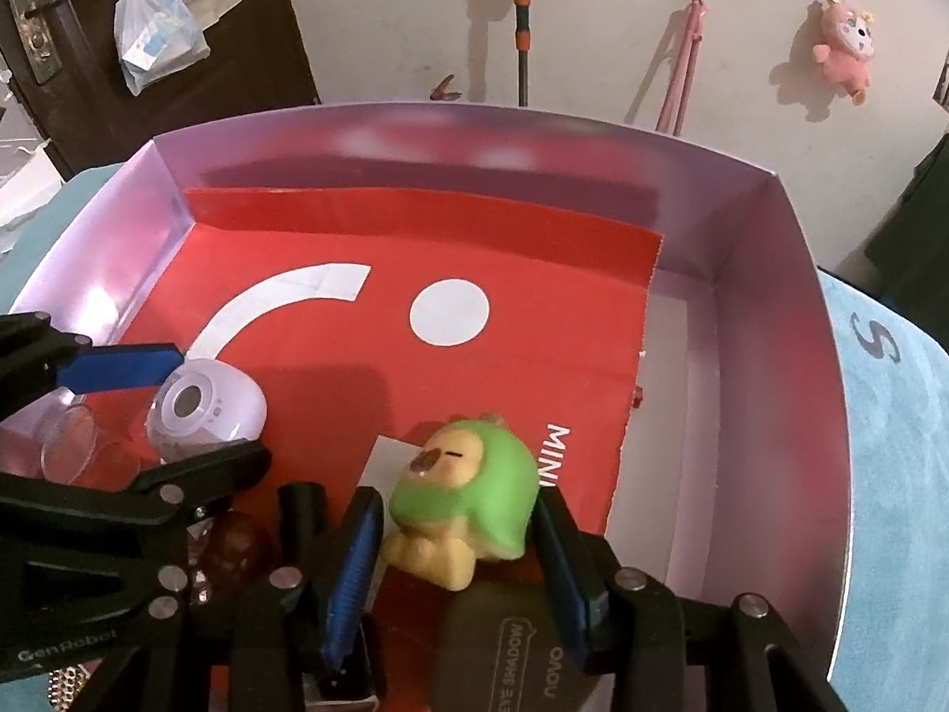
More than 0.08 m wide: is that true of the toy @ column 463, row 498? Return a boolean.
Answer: False
